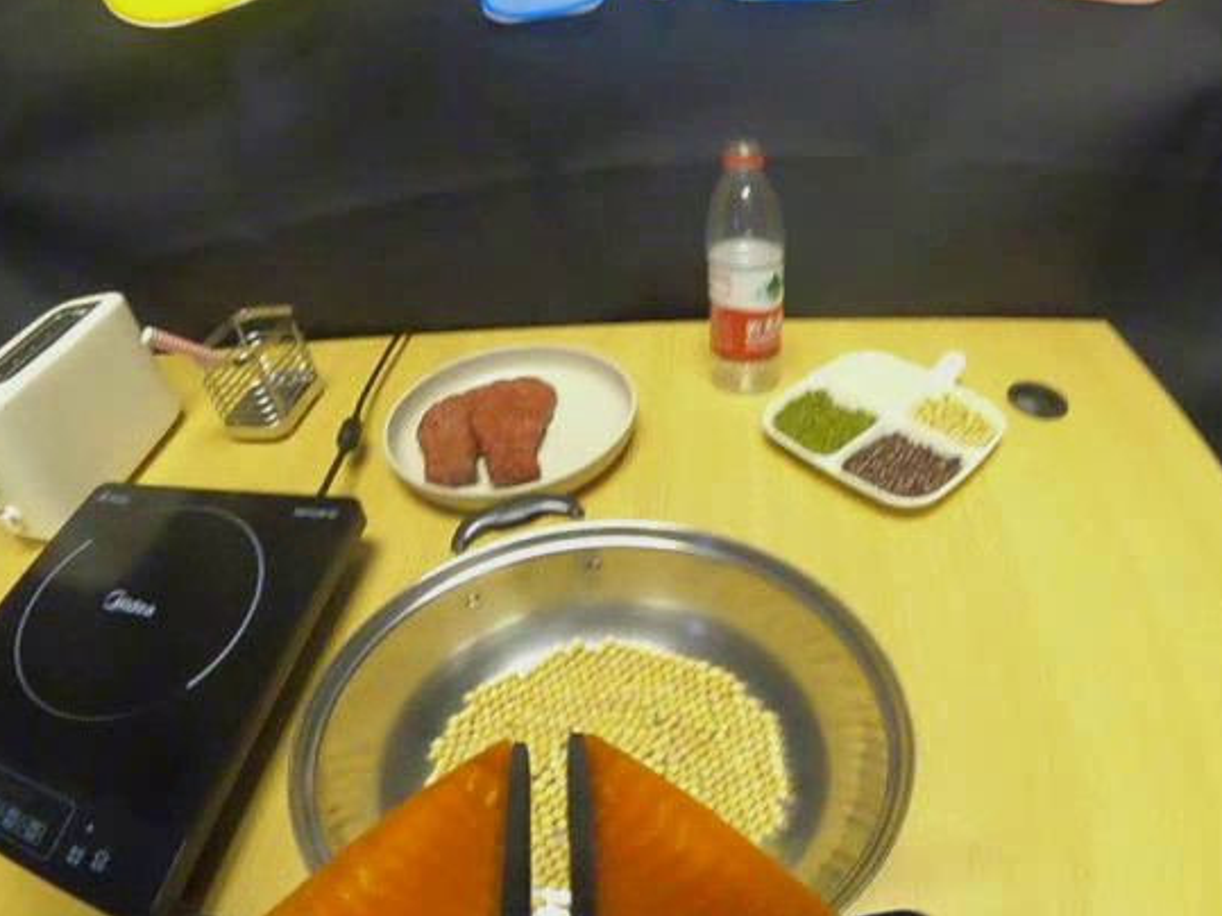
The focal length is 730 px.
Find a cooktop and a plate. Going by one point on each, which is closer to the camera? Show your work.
Cooktop: at (82, 738), depth ≈ 32.0 cm
Plate: at (595, 409), depth ≈ 61.1 cm
Depths: 32.0 < 61.1
Answer: cooktop
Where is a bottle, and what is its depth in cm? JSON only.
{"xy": [747, 216], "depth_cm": 51.0}
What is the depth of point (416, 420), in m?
0.622
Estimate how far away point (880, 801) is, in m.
0.251
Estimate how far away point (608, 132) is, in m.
0.604
